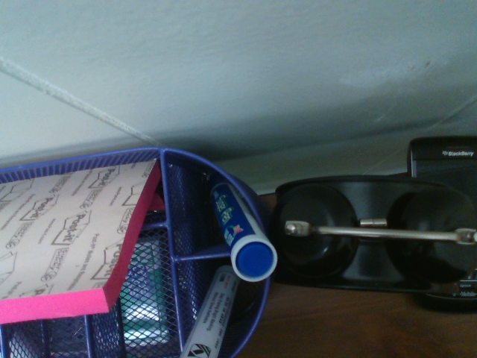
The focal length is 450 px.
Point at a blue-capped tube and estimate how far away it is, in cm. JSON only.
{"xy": [238, 232], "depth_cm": 17.2}
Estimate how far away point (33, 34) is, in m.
0.103
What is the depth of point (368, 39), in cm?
13.4
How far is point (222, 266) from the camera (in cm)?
25.3
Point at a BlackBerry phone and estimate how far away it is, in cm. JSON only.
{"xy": [447, 159], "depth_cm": 26.6}
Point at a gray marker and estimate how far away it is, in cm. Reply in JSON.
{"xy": [212, 321], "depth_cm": 20.2}
